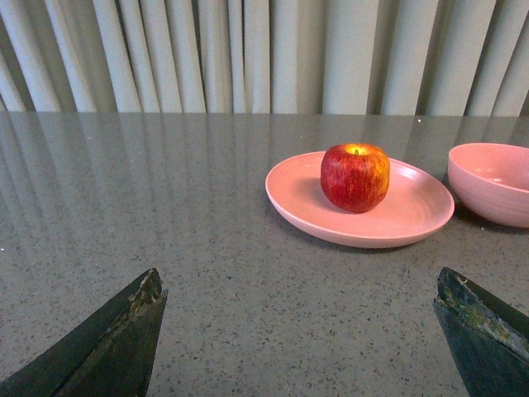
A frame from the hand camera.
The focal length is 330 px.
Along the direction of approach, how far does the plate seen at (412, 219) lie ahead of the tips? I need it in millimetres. 205 millimetres
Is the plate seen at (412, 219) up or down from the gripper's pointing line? down
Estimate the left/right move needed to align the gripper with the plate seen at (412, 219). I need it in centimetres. 14.3 centimetres to the right
